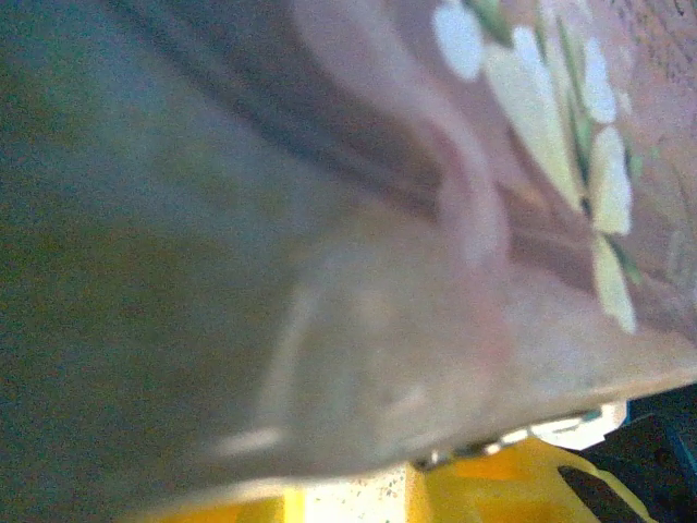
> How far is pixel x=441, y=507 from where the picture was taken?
That's 5.3 centimeters.
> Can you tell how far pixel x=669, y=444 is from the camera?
Around 15.1 centimeters.
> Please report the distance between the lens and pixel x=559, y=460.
It's 6.3 centimeters away.
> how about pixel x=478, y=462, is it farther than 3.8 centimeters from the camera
Yes.
